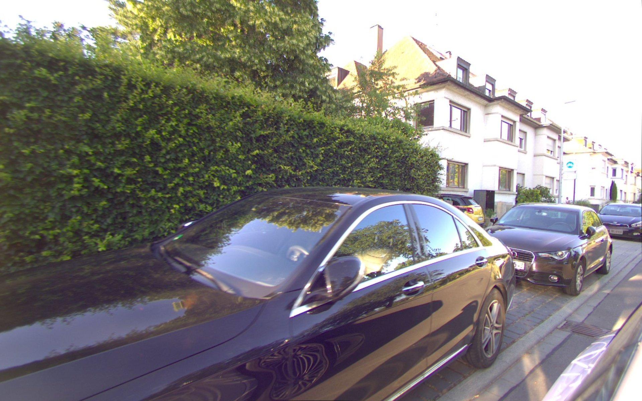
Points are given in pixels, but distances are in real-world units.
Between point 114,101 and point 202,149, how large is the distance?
133 cm

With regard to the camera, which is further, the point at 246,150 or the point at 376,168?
the point at 376,168

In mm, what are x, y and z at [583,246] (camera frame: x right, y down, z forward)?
(4270, 772, 5317)

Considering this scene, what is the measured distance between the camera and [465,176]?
18801 millimetres

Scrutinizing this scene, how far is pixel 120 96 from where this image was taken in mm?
4468

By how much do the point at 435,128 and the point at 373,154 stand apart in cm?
1034

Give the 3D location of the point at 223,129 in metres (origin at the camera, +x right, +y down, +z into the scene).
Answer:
(-1.54, -1.07, 5.48)

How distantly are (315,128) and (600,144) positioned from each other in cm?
5610

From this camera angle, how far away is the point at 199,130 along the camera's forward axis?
521 cm

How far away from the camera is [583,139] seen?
40.9 m

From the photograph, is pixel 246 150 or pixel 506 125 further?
pixel 506 125

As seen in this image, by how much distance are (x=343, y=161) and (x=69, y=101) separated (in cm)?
500

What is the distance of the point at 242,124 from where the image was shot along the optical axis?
5736 millimetres

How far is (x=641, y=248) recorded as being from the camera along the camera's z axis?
10317mm

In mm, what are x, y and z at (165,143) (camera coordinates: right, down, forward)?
(-2241, -758, 4905)

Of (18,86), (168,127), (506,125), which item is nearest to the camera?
(18,86)

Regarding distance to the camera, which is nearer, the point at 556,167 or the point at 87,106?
the point at 87,106

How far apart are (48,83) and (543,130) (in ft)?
98.6

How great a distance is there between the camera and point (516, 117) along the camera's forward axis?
21.0 m

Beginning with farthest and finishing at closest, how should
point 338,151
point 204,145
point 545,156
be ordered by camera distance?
point 545,156
point 338,151
point 204,145

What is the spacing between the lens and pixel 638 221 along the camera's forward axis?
12756 millimetres

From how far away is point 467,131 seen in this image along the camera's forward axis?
716 inches

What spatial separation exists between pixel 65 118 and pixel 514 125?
23728mm
